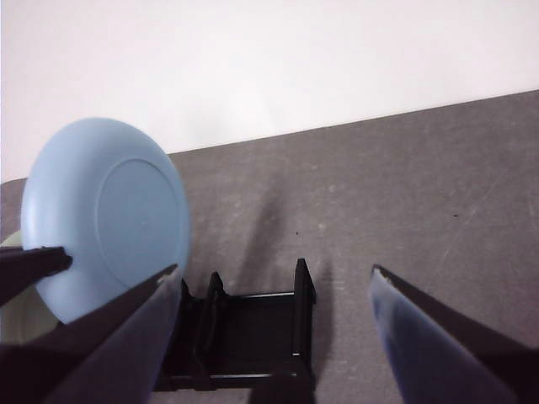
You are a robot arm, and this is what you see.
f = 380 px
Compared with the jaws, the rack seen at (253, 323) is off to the left.
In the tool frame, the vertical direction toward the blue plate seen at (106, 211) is down.
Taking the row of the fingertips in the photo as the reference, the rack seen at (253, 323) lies below it.
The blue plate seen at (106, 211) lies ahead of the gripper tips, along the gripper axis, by 16 cm.
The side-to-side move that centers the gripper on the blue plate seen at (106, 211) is 13 cm left.
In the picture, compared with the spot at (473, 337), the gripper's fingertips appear higher.
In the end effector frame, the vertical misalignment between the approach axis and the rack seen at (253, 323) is 25 cm down.
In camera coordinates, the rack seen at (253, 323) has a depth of 48 cm.
